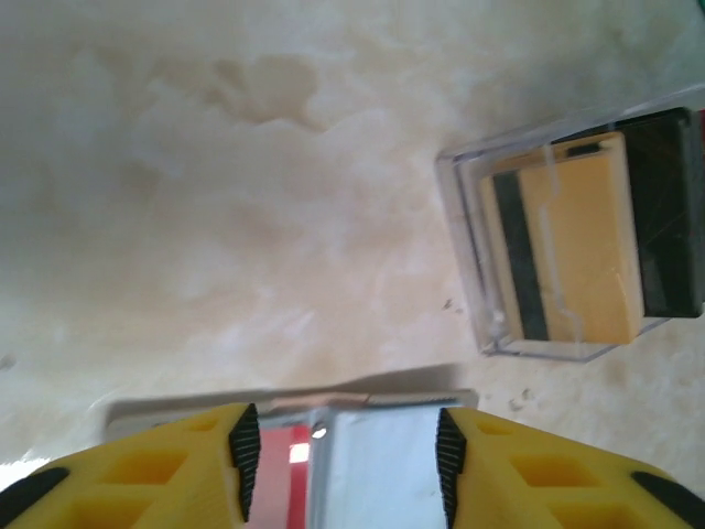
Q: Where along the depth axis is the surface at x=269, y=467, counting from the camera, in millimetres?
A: About 173 mm.
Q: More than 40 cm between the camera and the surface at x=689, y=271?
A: No.
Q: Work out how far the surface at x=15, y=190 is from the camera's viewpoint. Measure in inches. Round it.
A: About 5 in.
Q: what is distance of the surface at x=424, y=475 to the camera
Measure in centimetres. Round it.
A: About 21 cm.
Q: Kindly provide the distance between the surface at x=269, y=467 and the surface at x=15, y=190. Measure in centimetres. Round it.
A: About 13 cm.
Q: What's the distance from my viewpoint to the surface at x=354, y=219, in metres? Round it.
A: About 0.18 m.
